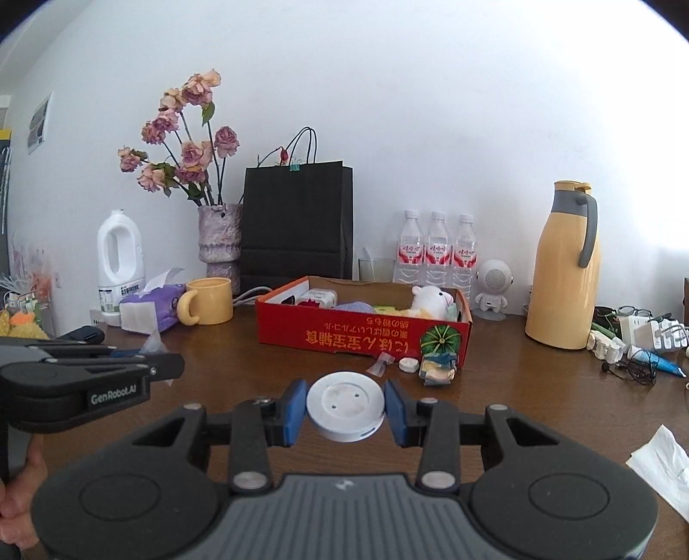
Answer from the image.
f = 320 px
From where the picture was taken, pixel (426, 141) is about 67.5 centimetres away.
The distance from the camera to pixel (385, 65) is 63.9 centimetres.
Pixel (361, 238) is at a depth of 78.0 centimetres.
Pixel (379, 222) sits 75.8 centimetres from the camera.
